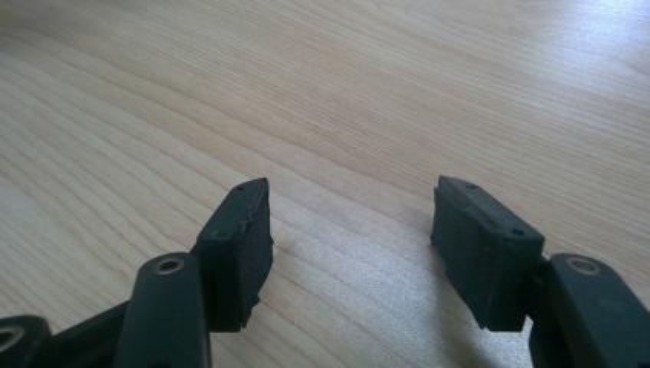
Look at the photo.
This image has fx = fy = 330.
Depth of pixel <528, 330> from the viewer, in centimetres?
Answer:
8 centimetres
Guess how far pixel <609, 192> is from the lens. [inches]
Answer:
4 inches
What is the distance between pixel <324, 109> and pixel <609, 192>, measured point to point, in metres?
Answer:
0.11 metres
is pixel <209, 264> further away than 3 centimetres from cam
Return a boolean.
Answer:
True
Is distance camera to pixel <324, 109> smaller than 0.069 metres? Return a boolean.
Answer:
False
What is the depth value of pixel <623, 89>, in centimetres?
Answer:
13 centimetres
